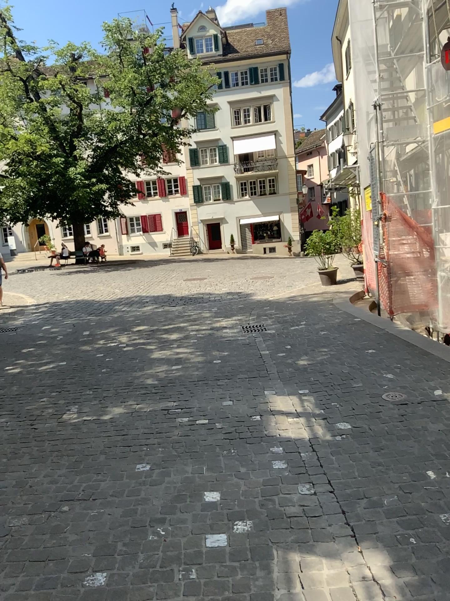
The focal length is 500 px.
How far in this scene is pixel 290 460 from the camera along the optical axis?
127 inches

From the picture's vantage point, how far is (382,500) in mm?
2648

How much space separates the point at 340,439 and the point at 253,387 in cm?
138

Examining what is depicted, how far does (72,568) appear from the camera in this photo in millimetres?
2283

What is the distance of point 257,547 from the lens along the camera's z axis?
7.71 feet

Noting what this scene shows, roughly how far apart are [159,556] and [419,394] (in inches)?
103

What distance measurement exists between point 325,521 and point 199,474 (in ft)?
2.93

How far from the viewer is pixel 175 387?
16.0 feet

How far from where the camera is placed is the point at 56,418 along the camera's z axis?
14.0 feet

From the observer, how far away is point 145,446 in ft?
11.8

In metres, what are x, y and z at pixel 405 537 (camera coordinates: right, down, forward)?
(0.84, 1.11, 2.33)

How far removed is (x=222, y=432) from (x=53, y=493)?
1.26 metres

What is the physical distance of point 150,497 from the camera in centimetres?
287

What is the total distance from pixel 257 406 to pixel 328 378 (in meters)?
0.89

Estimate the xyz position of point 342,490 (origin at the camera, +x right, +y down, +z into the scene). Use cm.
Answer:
(65, 107, 279)

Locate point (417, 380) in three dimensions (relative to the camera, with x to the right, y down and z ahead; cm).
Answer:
(169, 72, 442)

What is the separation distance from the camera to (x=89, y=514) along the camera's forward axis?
108 inches
